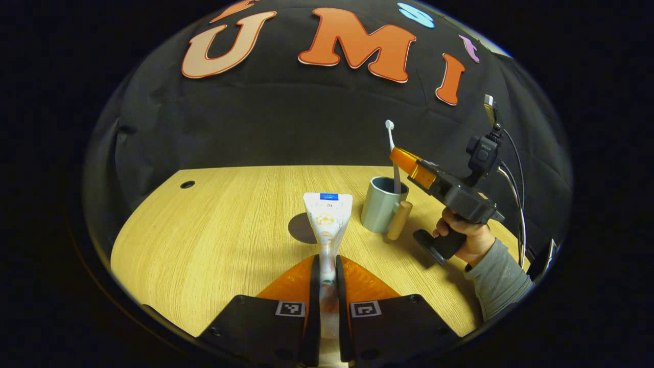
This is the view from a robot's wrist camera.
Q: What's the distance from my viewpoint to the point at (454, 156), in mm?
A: about 748 mm
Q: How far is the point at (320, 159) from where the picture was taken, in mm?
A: about 678 mm
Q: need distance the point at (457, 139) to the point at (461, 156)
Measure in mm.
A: about 184 mm
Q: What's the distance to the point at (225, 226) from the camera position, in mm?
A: about 329 mm
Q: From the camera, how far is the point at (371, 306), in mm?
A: about 61 mm
